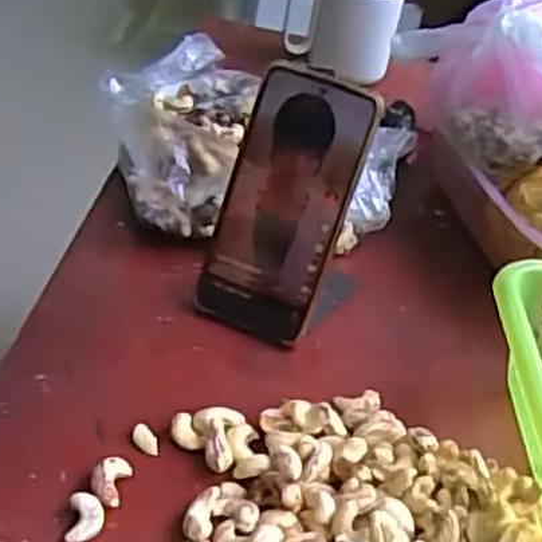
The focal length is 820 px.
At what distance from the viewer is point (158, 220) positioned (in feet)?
1.99

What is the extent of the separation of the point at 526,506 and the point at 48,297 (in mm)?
317

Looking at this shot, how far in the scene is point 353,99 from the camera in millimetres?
514

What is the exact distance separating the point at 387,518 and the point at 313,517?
0.04 meters

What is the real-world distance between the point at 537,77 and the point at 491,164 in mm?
72

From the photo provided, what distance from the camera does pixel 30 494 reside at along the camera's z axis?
420 millimetres

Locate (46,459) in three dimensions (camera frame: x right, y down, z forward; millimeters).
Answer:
(-118, 99, 437)

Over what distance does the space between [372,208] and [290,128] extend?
0.307ft

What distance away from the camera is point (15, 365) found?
486mm

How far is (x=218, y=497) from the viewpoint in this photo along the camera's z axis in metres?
0.42

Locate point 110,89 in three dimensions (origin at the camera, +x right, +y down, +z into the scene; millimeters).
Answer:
(-120, -136, 631)

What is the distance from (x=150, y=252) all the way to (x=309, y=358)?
5.80 inches

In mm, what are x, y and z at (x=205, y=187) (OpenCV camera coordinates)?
(-47, -61, 609)

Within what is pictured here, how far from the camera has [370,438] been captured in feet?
1.49

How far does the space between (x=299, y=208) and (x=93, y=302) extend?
150 mm

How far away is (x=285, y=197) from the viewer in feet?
1.72

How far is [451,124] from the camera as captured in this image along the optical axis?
66.7cm

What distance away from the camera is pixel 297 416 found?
0.47 metres
